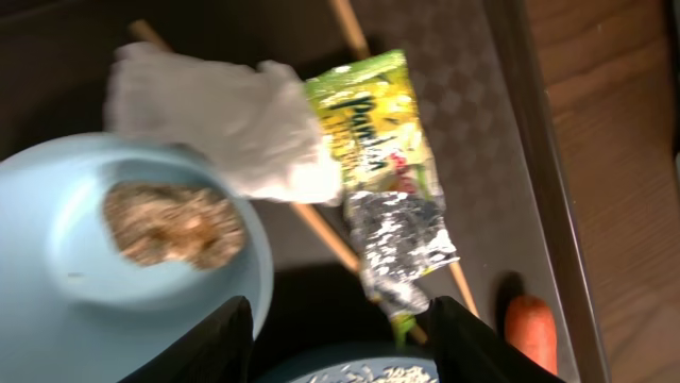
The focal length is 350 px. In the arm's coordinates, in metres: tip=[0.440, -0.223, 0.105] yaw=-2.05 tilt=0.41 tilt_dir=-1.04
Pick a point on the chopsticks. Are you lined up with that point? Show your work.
Chopsticks: pixel (323, 234)
Going straight down, the gripper lands at: (298, 230)
Gap right in the picture ≈ 0.013 m
Gap up in the picture ≈ -0.002 m
Picture right, in the arm's axes = (cos(yaw), sin(yaw)) = (cos(-2.05), sin(-2.05)) = (-0.461, -0.887)
Picture up, in the arm's axes = (-sin(yaw), cos(yaw)) = (0.887, -0.461)
Move = gap right × picture right + gap up × picture up = 0.013 × (-0.461, -0.887) + (-0.002) × (0.887, -0.461) = (-0.008, -0.011) m
Target = tip + move = (0.440, -0.223) + (-0.008, -0.011) = (0.432, -0.234) m
Length of the move = √((-0.008)² + (-0.011)²) = 0.014 m
Lined up (within 0.02 m)? 0.014 < 0.02, so yes
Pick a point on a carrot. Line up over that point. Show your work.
Carrot: pixel (530, 332)
Going straight down, the gripper lands at: (298, 230)
Gap right in the picture ≈ 0.143 m
Gap up in the picture ≈ -0.068 m
Picture right, in the arm's axes = (cos(yaw), sin(yaw)) = (cos(-2.05), sin(-2.05)) = (-0.461, -0.887)
Picture up, in the arm's axes = (-sin(yaw), cos(yaw)) = (0.887, -0.461)
Move = gap right × picture right + gap up × picture up = 0.143 × (-0.461, -0.887) + (-0.068) × (0.887, -0.461) = (-0.126, -0.095) m
Target = tip + move = (0.440, -0.223) + (-0.126, -0.095) = (0.314, -0.318) m
Length of the move = √((-0.126)² + (-0.095)²) = 0.158 m
Already lined up (within 0.02 m)? 0.158 ≥ 0.02, so no
